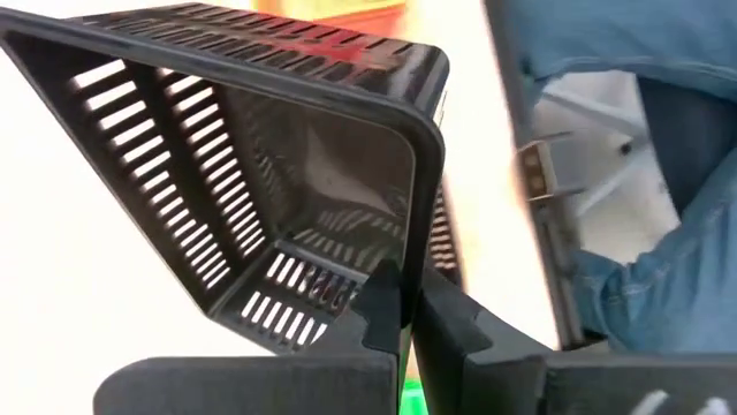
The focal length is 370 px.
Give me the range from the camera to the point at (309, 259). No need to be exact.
About 20 cm.
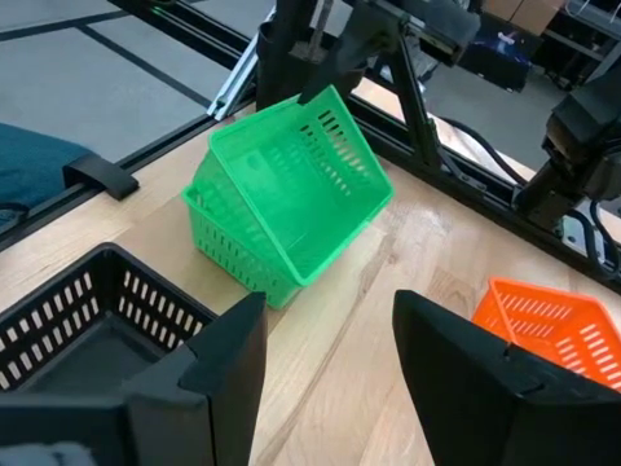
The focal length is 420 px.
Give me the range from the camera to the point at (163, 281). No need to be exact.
About 24 cm.
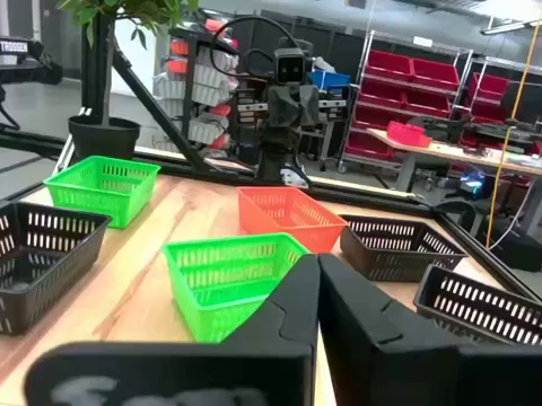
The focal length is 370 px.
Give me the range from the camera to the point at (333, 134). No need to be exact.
About 432 cm.
